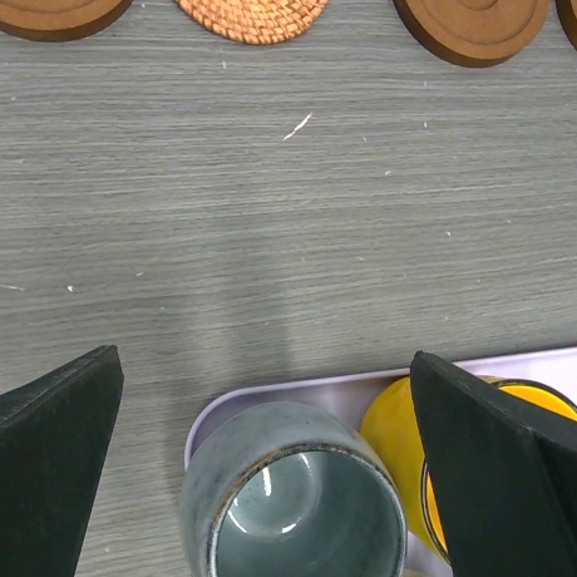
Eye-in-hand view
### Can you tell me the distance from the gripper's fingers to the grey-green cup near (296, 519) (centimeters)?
approx. 15.0 centimetres

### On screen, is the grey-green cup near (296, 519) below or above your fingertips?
below

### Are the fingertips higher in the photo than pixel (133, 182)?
no

